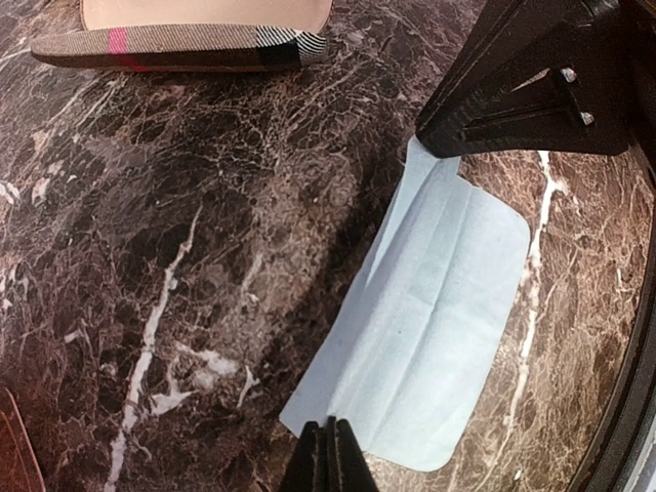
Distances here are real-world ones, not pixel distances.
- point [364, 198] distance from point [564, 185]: 127 millimetres
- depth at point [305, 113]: 169 millimetres
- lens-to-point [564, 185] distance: 173 millimetres
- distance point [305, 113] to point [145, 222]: 95 millimetres
